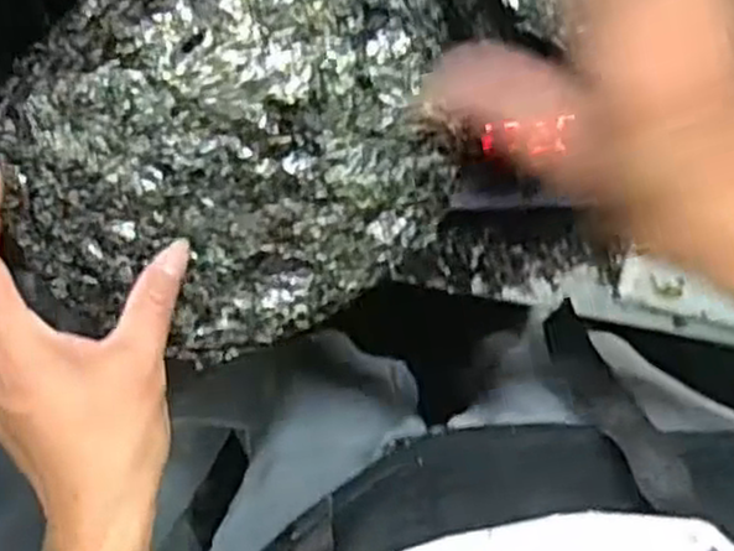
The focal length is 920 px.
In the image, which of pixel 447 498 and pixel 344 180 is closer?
pixel 447 498

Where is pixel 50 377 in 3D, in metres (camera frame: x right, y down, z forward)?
(-0.127, 0.041, 0.356)

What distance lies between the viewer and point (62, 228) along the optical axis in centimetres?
41.6

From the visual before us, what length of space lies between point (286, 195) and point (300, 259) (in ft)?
0.10

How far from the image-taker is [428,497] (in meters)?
0.40

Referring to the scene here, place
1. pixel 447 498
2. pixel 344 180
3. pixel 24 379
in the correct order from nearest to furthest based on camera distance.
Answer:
pixel 24 379, pixel 447 498, pixel 344 180

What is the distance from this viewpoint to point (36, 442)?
1.168ft

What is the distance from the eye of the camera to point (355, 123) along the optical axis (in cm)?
43.6

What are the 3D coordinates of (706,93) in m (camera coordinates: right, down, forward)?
(0.114, -0.063, 0.333)

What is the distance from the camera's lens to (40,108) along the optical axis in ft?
1.33

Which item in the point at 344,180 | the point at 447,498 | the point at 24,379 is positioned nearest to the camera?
the point at 24,379

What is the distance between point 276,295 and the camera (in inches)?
17.34

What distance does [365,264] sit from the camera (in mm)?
445

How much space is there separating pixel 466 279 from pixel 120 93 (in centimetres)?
39.6

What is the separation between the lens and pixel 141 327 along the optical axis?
39.2 cm

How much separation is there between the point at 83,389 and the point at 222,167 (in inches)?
4.94

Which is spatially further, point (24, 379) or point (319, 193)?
point (319, 193)

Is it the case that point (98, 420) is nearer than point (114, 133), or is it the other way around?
point (98, 420)

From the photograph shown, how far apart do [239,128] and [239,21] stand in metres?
0.05

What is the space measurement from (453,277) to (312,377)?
0.634 feet

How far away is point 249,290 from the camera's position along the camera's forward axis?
1.437 ft

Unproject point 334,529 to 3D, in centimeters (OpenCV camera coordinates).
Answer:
(-1.5, 10.9, 40.5)

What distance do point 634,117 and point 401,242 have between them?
137 millimetres
